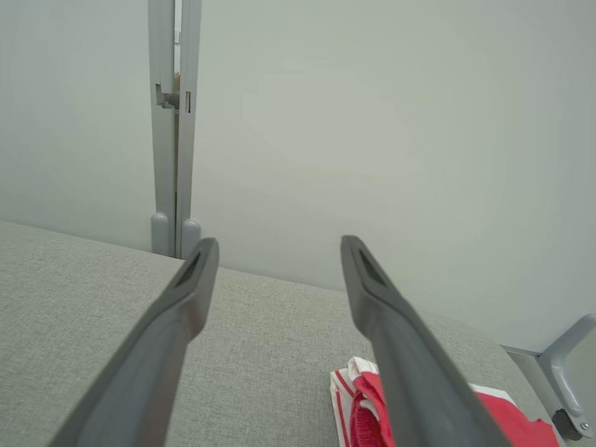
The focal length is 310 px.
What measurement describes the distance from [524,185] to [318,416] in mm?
548

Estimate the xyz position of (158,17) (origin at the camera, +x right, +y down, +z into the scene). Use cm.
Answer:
(-21.3, -31.8, 44.4)

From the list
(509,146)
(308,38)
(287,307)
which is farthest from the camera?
(509,146)

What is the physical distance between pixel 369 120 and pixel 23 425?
55.0 cm

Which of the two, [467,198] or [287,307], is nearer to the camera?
[287,307]

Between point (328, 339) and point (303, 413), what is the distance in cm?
8.5

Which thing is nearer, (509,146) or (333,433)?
(333,433)

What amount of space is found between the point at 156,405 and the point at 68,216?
0.766 meters

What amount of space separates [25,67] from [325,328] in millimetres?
657

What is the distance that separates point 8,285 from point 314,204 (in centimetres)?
47.3

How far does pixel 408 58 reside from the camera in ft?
1.546

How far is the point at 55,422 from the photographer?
195 mm

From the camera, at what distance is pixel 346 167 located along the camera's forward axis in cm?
56.6

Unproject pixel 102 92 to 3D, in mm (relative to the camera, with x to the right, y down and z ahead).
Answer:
(-344, -232, 503)

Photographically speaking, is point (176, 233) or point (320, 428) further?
point (176, 233)

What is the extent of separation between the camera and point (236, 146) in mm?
552

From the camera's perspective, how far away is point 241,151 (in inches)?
21.87

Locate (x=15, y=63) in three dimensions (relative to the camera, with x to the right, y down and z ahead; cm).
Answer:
(-49.6, -28.4, 47.6)

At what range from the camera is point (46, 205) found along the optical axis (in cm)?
63.3

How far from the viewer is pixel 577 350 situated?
0.713m

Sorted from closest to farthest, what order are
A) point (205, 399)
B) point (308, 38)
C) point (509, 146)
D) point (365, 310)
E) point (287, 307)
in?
point (365, 310) → point (205, 399) → point (287, 307) → point (308, 38) → point (509, 146)

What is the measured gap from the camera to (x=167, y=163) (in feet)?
1.885

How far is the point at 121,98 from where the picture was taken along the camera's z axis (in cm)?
50.8
